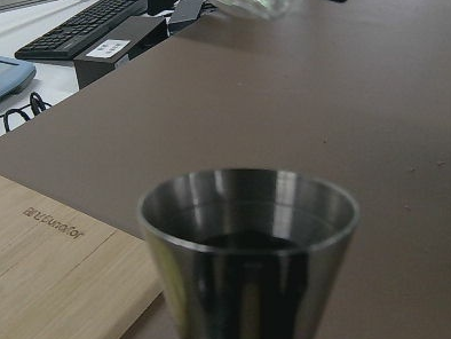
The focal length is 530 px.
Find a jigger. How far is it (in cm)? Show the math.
Pixel: (246, 273)
Edges: (158, 274), (338, 274)
Size in the image = 338 − 158 = 180 px
Actual size ≈ 3.8 cm
Distance = focal length × actual size ÷ size in the image = 530 × 3.8 ÷ 180 = 11.2 cm
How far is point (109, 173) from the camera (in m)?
0.55
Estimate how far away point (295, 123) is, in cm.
61.5
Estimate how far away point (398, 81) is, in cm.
69.0
